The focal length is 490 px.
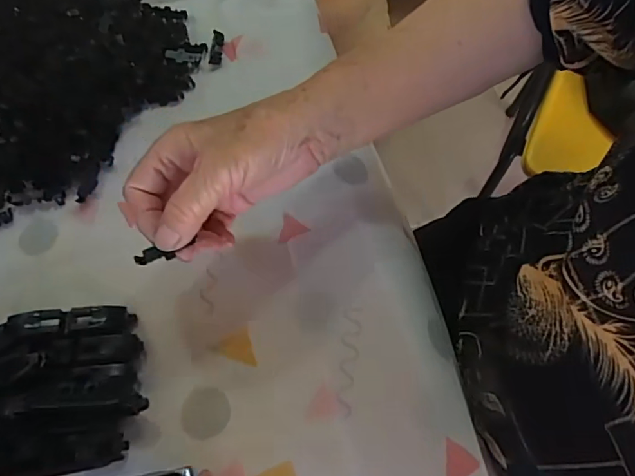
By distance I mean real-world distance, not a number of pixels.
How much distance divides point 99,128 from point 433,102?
26.5 cm

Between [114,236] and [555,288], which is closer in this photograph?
[555,288]

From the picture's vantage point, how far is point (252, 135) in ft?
0.883

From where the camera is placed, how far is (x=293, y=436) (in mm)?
331

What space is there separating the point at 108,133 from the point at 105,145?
11 millimetres

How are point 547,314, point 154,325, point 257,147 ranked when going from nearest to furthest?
point 257,147, point 547,314, point 154,325

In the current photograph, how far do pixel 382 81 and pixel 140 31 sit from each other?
10.05 inches

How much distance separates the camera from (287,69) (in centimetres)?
43.1

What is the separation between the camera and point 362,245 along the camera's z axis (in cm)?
36.7

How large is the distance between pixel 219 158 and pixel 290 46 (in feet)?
0.719

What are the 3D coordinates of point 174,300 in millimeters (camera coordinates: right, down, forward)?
(-105, 45, 364)

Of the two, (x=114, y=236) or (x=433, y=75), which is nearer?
(x=433, y=75)

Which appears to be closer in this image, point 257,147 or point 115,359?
point 257,147

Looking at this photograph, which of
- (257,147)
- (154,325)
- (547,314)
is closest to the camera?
(257,147)

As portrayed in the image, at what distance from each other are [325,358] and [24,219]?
26.3 centimetres

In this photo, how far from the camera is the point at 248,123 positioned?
273 millimetres

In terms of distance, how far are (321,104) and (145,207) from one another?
12.0 cm

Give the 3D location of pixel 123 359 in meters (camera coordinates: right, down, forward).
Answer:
(-0.133, 0.082, 0.341)

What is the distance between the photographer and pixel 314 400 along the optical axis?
0.336 m

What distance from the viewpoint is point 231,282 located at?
1.202 feet

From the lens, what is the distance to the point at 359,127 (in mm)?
311

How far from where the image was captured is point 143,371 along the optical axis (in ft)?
1.147

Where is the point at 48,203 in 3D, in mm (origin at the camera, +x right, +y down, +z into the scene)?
(-217, -28, 393)
